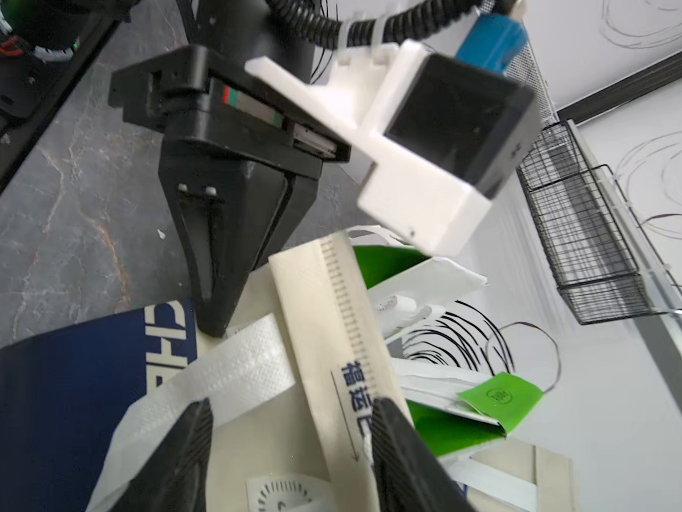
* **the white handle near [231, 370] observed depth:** 12.8 centimetres
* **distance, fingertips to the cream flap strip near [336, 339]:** 2.9 centimetres
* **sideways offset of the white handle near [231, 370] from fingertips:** 2.4 centimetres left
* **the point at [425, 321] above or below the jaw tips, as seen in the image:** above
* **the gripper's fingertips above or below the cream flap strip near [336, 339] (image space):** below
